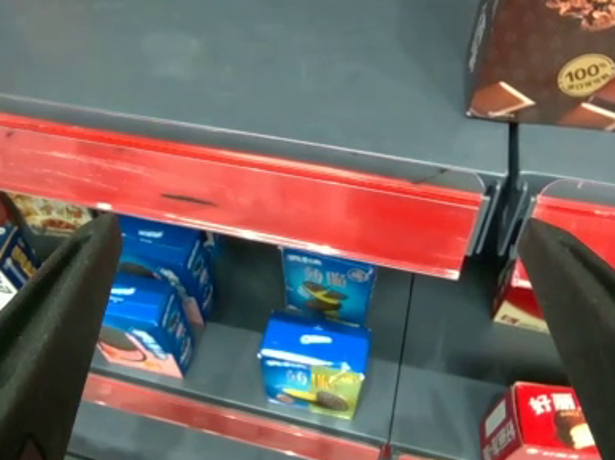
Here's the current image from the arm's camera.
Q1. Distance of the brown box seen at (607, 43) from the lens, in centimetres? Leave out the unit.
A1. 19.7

Q2. Tell me how far it is between the brown box seen at (607, 43) and pixel (35, 138). Answer in centimetres. Leave out the unit.
A2. 24.6

Q3. What's the straight distance from pixel (75, 299) over to pixel (472, 42), in centimetres? Leave out the unit.
A3. 21.5

Q4. How far are pixel (413, 454) and pixel (40, 362) from each other, in centimetres? Leave out the unit.
A4. 53.5

Q5. Of pixel (472, 42) and pixel (40, 362), which one is farther from the camera?
A5. pixel (472, 42)

